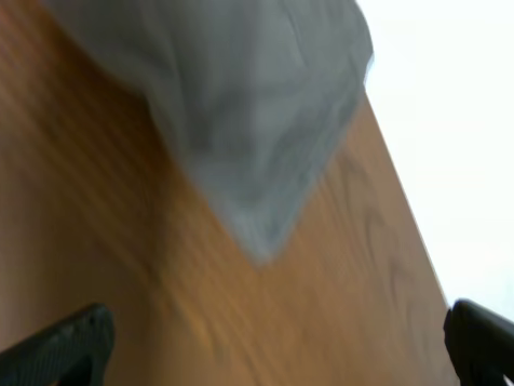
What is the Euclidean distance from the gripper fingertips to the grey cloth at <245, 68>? It measures 0.219 m.
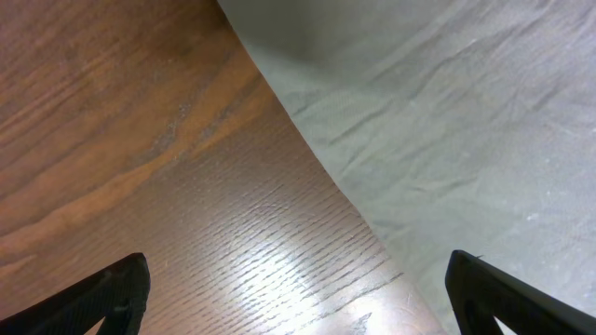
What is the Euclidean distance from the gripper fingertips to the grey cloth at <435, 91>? It measures 0.155 m.
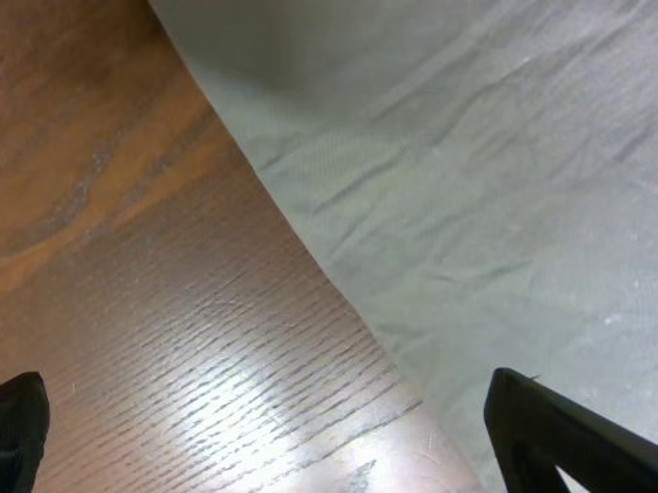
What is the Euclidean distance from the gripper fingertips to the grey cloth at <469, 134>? It measures 0.155 m.
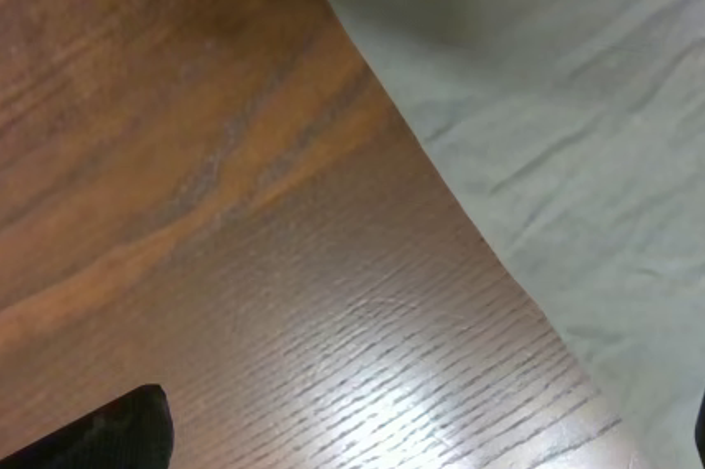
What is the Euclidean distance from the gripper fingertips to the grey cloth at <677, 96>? It measures 0.156 m.
